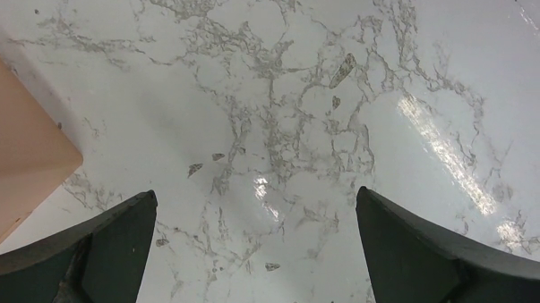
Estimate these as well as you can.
- Range to the peach perforated crate seen at (21,157)? In mm, please.
- 213 mm
- Lateral shift needed to align the end effector with the peach perforated crate seen at (21,157)? In mm, please.
- left: 143 mm
